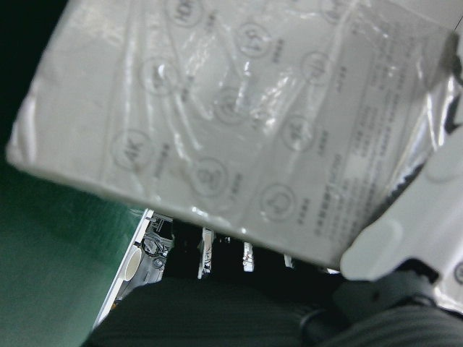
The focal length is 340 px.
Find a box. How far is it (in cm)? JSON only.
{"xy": [239, 123], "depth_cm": 9.0}
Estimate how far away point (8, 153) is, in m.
0.086
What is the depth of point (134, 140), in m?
0.087
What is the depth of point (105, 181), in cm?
8.6
